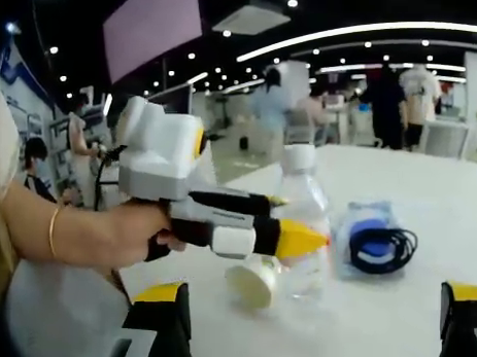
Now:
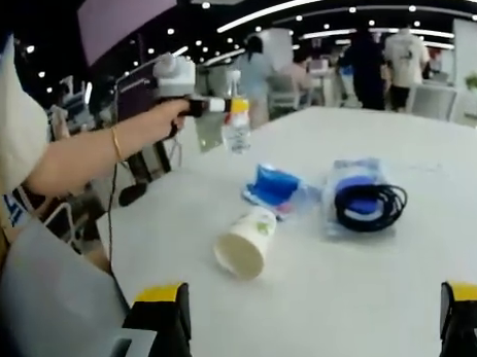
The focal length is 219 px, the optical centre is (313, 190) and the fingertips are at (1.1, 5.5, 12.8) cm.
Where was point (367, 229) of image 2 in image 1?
[379, 272]
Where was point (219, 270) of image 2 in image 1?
[231, 301]
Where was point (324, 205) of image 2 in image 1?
[338, 246]
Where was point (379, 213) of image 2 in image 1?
[391, 256]
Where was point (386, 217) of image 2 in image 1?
[397, 260]
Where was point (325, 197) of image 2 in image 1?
[339, 238]
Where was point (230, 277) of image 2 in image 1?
[241, 308]
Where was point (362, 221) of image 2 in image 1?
[374, 264]
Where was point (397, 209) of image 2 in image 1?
[407, 253]
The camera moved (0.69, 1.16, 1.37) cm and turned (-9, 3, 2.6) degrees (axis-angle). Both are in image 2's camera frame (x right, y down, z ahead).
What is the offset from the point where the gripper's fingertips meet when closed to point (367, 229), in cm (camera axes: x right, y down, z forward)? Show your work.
Match in image 1: (379, 272)
Lens distortion: small
Without the rotation = (379, 272) rotated by (9, -3, -2.6) degrees = (367, 231)
Shift in y = 231 − 229 = 2 px, too small to triangulate
Estimated depth ≈ 29.0 cm
Right of the camera ≈ 7.4 cm
Down from the camera ≈ 5.5 cm
From the fingertips = (right, down, depth) − fingertips = (7.4, 5.5, 29.0) − (1.1, 5.5, 12.8) = (6.3, 0.0, 16.2) cm
Is that point where the fingertips would close? no
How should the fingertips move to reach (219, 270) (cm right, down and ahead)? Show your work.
Match in image 1: (231, 301)
Lens distortion: too large to triangulate
Estimated depth ≈ 26.3 cm
Right of the camera ≈ -12.7 cm
Down from the camera ≈ 10.9 cm
From the fingertips = (right, down, depth) − fingertips = (-12.7, 10.9, 26.3) − (1.1, 5.5, 12.8) = (-13.8, 5.4, 13.5) cm
Is that point where the fingertips would close? no
